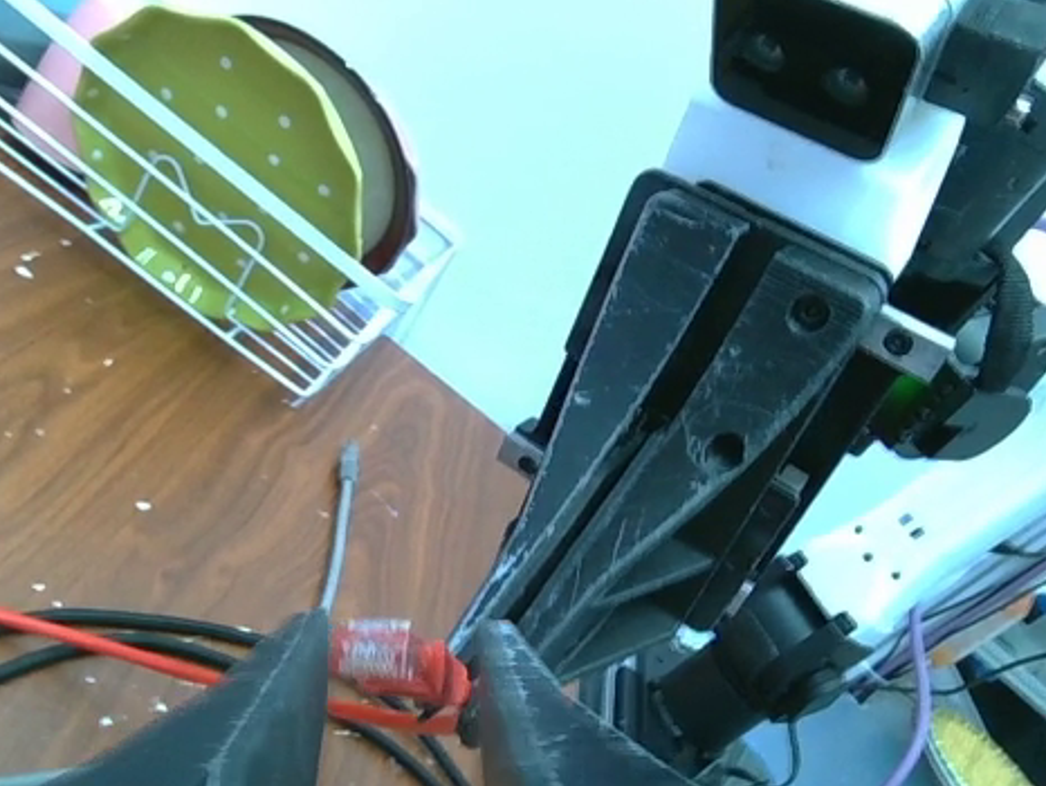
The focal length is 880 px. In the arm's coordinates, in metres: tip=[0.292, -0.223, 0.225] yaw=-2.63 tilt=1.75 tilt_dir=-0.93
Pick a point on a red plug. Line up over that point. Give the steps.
Red plug: at (378, 654)
Where the gripper would land: below the image
Offset right in the image ≈ -0.006 m
Offset up in the image ≈ -0.010 m (as if seen from straight overhead; perspective puts the point's pixel above the landing spot)
Image right, in the arm's axes = (cos(yaw), sin(yaw)) = (cos(-2.63), sin(-2.63)) = (-0.872, -0.490)
Image up, in the arm's axes = (-sin(yaw), cos(yaw)) = (0.490, -0.872)
Move = offset right × image right + offset up × image up = -0.006 × (-0.872, -0.490) + (-0.010) × (0.490, -0.872) = (0.000, 0.012) m
Goal = tip + move = (0.292, -0.223) + (0.000, 0.012) = (0.292, -0.211) m
Length of the move = √(0.000² + 0.012²) = 0.012 m
Already lined up (within 0.02 m)? 0.012 < 0.02, so yes
